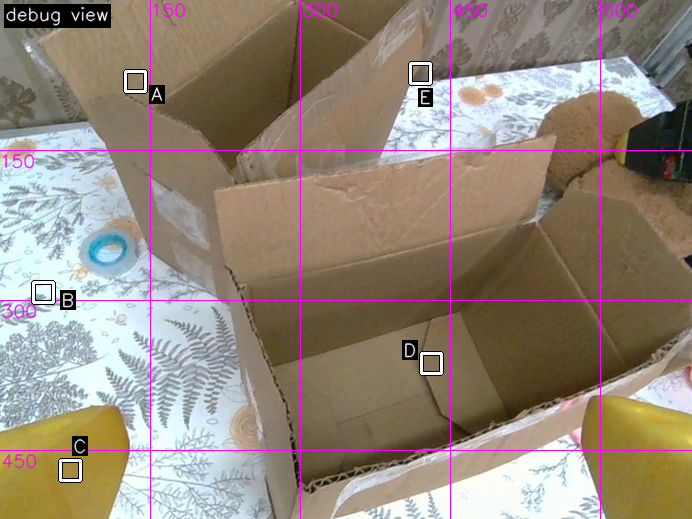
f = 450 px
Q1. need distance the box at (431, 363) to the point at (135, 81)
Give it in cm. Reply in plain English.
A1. That's roughly 34.6 cm.

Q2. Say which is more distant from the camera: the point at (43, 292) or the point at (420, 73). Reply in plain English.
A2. It's the point at (420, 73).

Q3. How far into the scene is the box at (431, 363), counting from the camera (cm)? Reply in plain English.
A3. That's 43.7 cm.

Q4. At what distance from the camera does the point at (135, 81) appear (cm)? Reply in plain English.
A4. It's 31.5 cm away.

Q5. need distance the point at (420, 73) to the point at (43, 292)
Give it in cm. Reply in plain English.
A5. 55.0 cm

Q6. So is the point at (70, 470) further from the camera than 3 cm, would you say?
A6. yes

